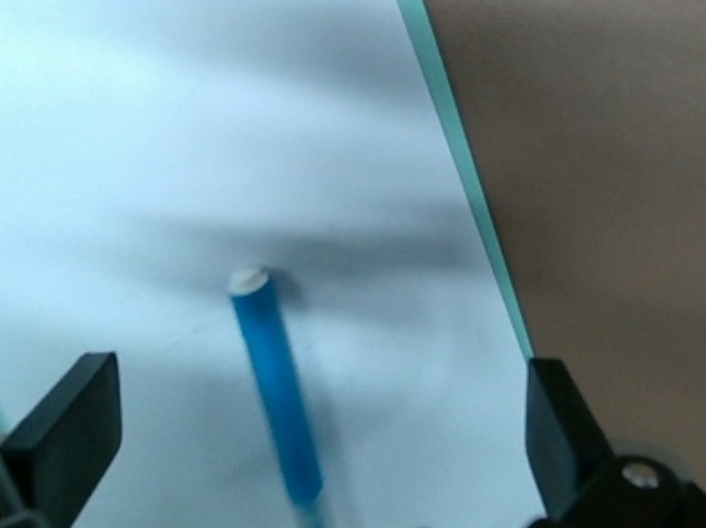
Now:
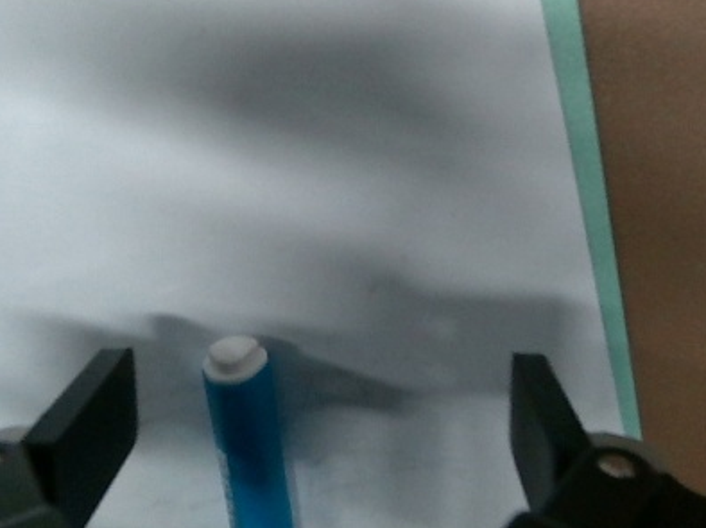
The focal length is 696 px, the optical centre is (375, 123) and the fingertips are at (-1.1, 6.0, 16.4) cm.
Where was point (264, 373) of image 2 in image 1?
[266, 286]
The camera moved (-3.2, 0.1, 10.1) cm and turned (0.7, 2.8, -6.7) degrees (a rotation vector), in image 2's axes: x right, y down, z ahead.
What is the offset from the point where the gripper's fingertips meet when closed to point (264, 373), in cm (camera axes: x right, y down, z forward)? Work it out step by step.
Same point in image 1: (266, 286)
Lens distortion: small
Without the rotation = (266, 286) rotated by (-0.7, -2.8, 6.7) degrees = (211, 281)
Disparity in y = 281 - 373 = -92 px
Pixels from centre = 281 - 123 = 158 px
Depth = (focal length × move down - pixels from centre × move ahead) / disparity = (696 × 0.1 - 158 × 10.1) / (-92) = (69.6 - 1595.8) / (-92) = -1526.2 / (-92) = 16.6 cm
Right of the camera = (x - centre x) × depth / focal length = (264 - 375) × 16.6 / 696 = -2.6 cm
Down from the camera = (y - centre y) × depth / focal length = (373 - 123) × 16.6 / 696 = 6.0 cm
From the fingertips = (right, down, depth) - fingertips = (-2.6, 6.0, 16.6) - (-1.1, 6.0, 16.4) = (-1.5, 0.0, 0.2) cm
Between the fingers? yes
